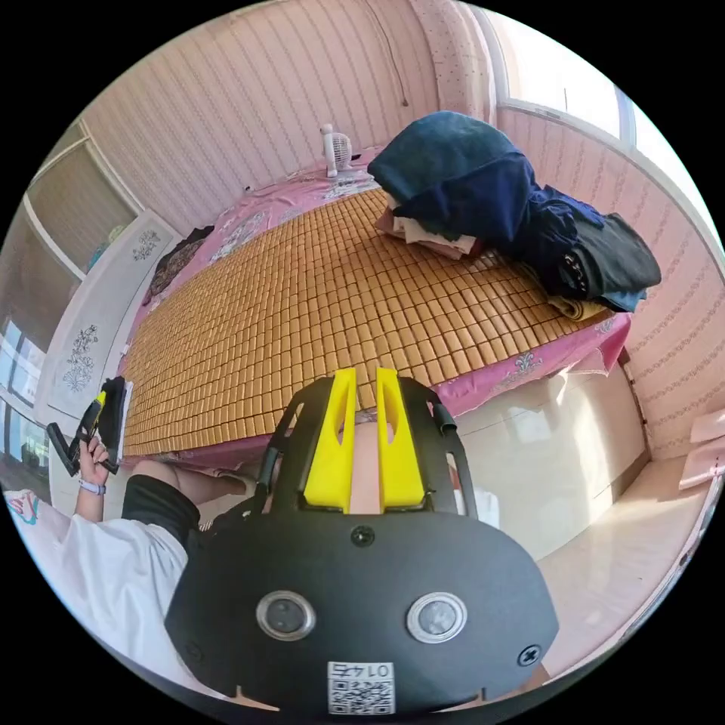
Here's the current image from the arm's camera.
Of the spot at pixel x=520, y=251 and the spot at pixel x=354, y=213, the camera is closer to the spot at pixel x=520, y=251.
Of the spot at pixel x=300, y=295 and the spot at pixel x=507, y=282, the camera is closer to the spot at pixel x=507, y=282.
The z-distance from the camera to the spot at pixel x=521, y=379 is 33.1 cm.
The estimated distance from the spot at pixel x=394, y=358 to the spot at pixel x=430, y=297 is 13.3 cm.
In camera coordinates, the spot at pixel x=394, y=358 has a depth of 32.1 cm.
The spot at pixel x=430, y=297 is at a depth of 34.9 cm.
